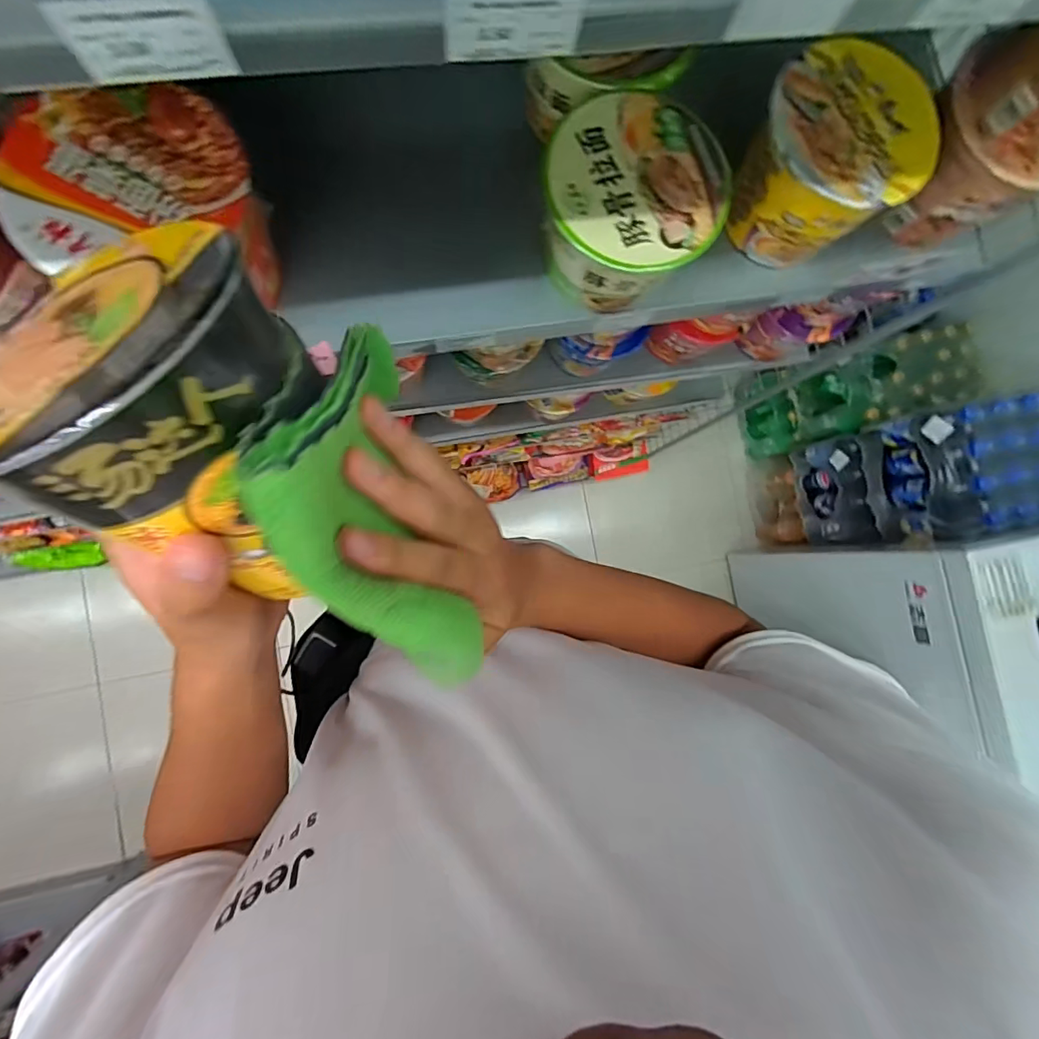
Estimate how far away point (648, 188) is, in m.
0.368
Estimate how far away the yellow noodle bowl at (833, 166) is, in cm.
43.0
